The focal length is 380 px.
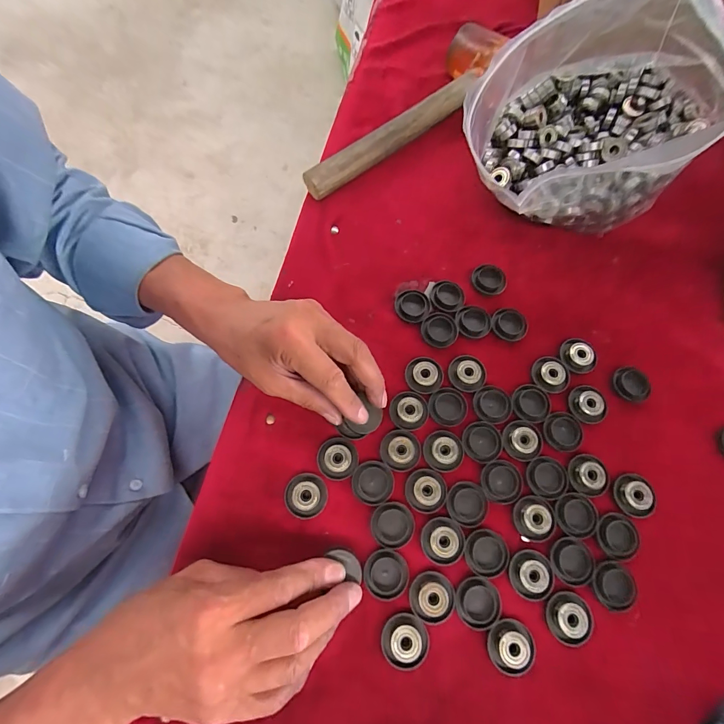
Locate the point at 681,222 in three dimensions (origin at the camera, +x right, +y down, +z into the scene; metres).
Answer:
(0.335, -0.147, 0.395)

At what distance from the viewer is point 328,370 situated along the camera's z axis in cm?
26.6

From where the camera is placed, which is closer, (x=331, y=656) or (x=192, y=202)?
(x=331, y=656)

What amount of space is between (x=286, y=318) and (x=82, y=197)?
0.222 metres

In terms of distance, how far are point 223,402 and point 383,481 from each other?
0.842 feet

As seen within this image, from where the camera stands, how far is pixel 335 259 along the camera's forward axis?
1.221 feet

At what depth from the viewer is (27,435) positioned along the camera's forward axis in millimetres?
264

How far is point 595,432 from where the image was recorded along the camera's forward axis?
32.2cm

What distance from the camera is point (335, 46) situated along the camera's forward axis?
4.881 feet

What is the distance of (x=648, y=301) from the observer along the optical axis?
14.51 inches

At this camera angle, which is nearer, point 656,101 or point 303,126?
point 656,101

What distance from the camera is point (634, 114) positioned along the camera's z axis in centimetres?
36.8

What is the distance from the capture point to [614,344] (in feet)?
1.161

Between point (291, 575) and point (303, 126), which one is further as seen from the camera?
point (303, 126)

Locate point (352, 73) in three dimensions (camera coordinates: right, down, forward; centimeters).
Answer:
(-1.1, -35.3, 46.0)

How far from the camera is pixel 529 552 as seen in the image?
28.8cm

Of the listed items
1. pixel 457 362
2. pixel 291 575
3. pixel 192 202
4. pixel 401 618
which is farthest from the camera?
pixel 192 202

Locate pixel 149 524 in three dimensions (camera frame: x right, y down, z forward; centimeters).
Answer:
(-23.7, 18.2, 42.1)

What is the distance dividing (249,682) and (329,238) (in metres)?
0.355

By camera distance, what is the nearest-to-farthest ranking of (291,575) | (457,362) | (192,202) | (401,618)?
(291,575) → (401,618) → (457,362) → (192,202)

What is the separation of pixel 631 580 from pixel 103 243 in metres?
0.487

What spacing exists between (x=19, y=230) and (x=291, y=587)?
1.051 feet

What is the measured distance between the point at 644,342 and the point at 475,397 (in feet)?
0.582
